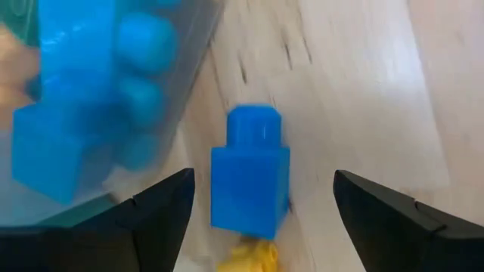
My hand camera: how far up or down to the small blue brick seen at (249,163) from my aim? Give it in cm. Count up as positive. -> 0.5
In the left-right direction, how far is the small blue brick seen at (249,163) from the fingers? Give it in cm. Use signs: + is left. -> 0.7
